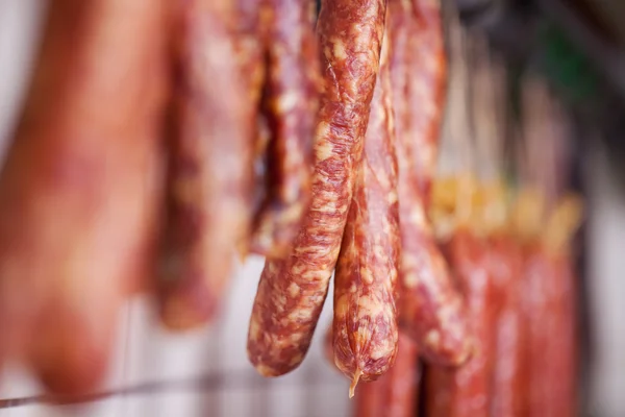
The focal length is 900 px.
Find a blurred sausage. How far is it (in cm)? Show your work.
Position in the image: (370, 250)
Edge pixels: (351, 394), (385, 41)
Span in the image = √((385 − 351)² + (394 − 41)²) = 355 px
Physical span ≈ 17.5 cm
Depth = focal length × physical span / span in the image = 900 × 17.5 / 355 = 44.4 cm
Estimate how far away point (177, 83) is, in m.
0.321
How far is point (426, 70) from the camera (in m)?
0.572
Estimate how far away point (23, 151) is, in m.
0.298
